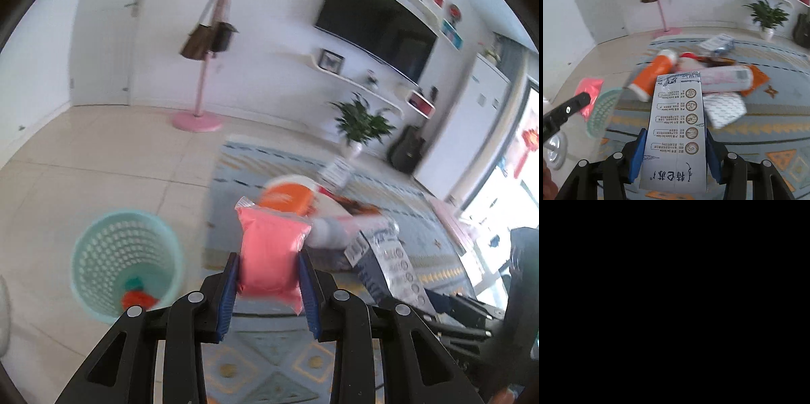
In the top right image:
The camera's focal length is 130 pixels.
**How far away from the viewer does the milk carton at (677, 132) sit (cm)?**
10.9

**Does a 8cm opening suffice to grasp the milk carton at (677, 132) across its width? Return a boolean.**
true

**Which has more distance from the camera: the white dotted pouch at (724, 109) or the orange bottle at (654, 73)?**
orange bottle

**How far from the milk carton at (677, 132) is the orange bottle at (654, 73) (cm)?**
17.2

